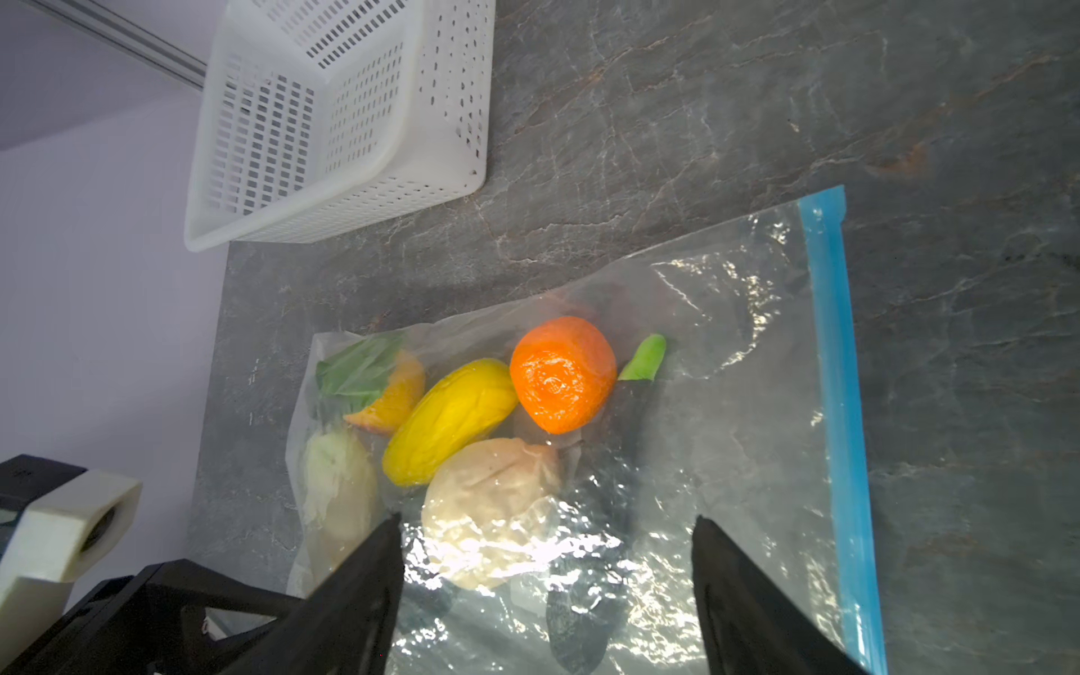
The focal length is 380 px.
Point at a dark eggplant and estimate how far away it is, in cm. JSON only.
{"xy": [586, 601], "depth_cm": 21.9}
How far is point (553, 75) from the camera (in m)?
0.279
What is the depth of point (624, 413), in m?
0.221
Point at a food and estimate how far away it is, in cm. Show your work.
Location: (564, 357)
Edges: (541, 325), (588, 421)
Size in the image = √((588 − 541)² + (421 − 325)²) = 107 px
True size ≈ 5.4 cm
Distance from the camera = focal length × true size / size in the image = 380 × 5.4 / 107 = 19.2 cm
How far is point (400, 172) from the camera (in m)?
0.227
